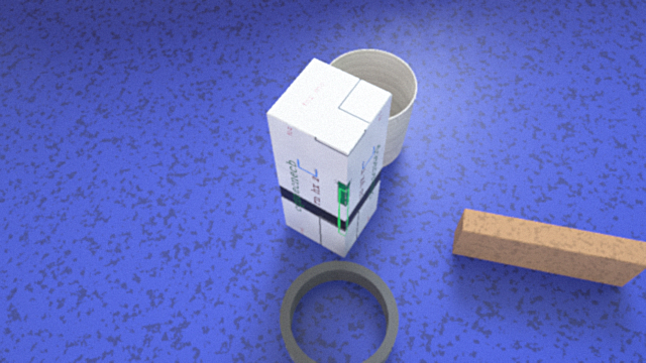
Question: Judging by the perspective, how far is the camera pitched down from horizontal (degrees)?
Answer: 59°

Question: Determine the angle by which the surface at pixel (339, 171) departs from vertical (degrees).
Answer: 0°

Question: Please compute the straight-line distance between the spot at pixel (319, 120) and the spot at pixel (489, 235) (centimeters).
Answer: 18 centimeters

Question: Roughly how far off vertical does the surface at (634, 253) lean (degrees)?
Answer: 90°

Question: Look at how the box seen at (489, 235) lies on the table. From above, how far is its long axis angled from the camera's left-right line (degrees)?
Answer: 13°

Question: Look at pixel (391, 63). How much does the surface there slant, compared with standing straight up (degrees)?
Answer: 1°

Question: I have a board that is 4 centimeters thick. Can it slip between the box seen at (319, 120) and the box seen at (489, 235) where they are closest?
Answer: Yes

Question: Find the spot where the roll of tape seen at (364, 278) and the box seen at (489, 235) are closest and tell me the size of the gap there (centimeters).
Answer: 7 centimeters

